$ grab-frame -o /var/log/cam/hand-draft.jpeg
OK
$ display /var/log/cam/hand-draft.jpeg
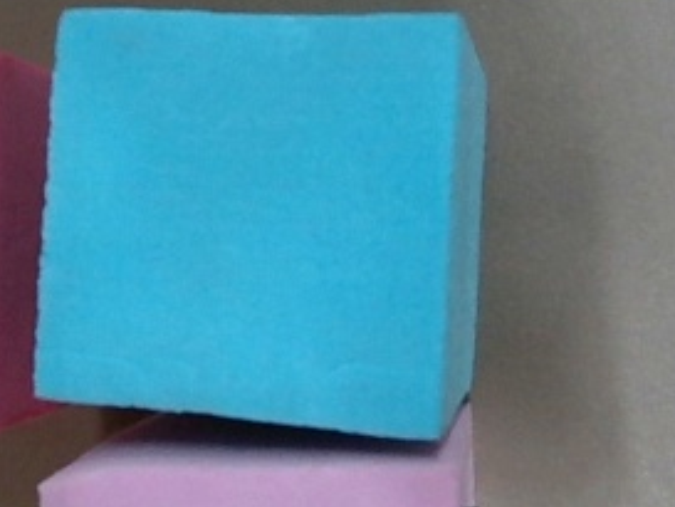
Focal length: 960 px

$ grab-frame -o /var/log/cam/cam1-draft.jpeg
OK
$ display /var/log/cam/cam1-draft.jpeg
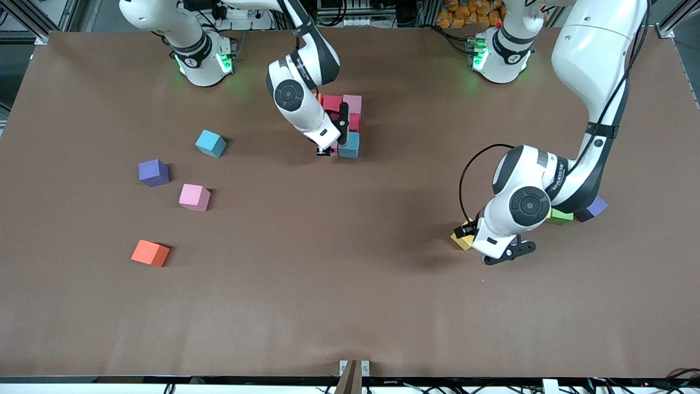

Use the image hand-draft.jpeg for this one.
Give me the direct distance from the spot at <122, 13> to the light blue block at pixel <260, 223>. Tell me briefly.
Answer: About 38 millimetres apart.
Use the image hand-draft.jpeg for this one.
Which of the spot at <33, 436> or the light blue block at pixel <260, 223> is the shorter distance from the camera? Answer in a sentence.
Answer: The light blue block at pixel <260, 223> is closer.
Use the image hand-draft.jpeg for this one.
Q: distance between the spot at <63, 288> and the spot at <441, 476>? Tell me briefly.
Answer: Around 60 millimetres, point to point.
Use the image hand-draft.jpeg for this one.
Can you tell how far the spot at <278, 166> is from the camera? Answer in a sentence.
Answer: It's roughly 135 millimetres from the lens.
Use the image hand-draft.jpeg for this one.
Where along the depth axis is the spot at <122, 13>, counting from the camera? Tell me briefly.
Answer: Roughly 140 millimetres.
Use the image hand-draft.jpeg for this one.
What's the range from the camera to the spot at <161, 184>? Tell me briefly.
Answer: 138 millimetres from the camera.
